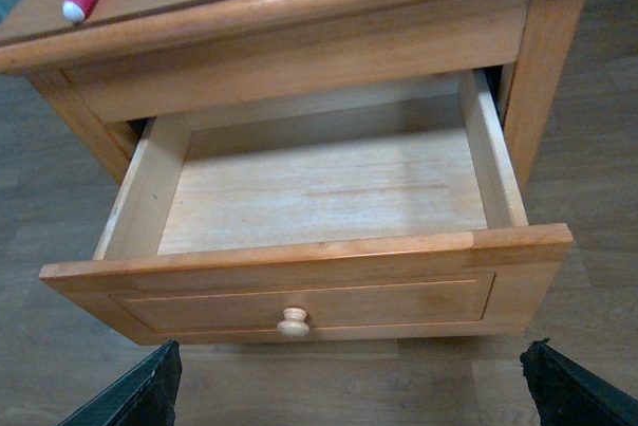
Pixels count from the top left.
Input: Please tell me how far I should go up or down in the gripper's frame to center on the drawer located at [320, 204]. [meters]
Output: 0.101 down
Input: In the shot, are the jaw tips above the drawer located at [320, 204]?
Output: no
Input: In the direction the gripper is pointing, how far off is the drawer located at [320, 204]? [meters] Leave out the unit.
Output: 0.326
